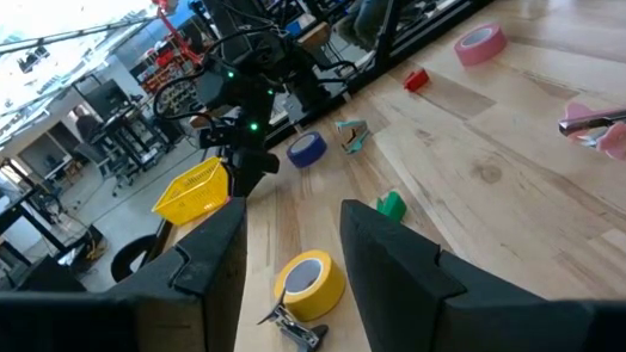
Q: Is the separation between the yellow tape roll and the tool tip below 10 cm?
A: Nope
